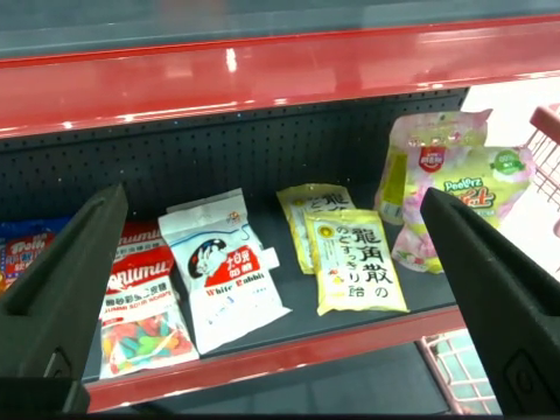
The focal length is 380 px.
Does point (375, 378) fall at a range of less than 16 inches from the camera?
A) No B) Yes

A

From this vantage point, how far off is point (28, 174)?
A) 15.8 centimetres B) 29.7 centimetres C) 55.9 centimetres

C

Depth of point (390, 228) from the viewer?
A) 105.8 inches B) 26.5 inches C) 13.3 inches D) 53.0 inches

B

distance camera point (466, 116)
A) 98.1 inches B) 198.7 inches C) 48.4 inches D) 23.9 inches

D

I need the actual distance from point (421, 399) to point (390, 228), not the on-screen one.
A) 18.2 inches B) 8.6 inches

A

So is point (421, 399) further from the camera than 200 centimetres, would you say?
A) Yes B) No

B

